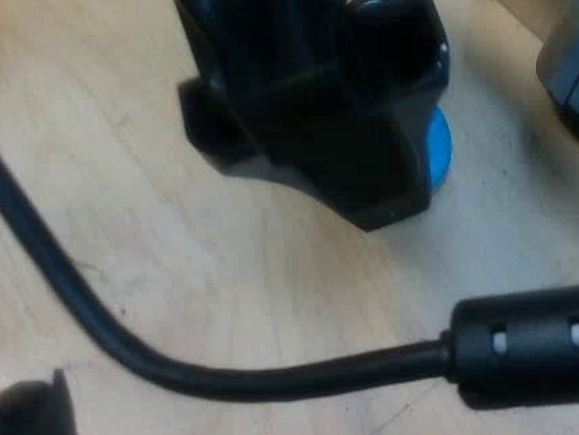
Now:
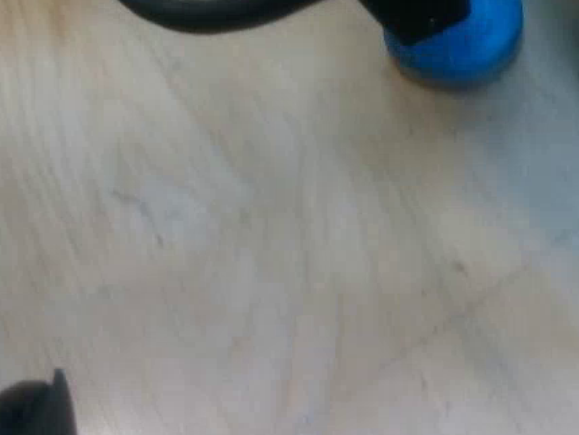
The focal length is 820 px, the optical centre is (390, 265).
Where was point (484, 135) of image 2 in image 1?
[441, 208]
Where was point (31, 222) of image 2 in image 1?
out of view
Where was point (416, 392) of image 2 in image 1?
out of view
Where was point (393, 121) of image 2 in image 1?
hidden
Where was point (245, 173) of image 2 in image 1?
[208, 240]
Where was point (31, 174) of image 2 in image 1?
out of view
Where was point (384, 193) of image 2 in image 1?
[349, 266]
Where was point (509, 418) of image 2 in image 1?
out of view
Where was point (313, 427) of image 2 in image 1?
out of view
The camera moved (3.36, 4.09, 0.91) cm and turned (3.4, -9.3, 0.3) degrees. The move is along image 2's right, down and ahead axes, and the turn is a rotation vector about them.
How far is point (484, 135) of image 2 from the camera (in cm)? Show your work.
Same point in image 1: (441, 208)
Lens distortion: small
With the camera's turn undone = (441, 208) rotated by (-3.4, 9.3, -0.3) degrees = (577, 255)
Shift in y = 255 − 135 = 120 px
Pixels from centre = 255 − 265 = -10 px
Depth = (focal length × move down − pixels from centre × move ahead) ÷ shift = (820 × 4.09 − (-10) × 0.91) ÷ 120 = (3353.8 − (-9.1)) ÷ 120 = 3362.9 ÷ 120 = 28.0 cm
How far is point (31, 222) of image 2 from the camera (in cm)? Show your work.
Same point in image 1: out of view, so can't triangulate
Depth ≈ 28.6 cm
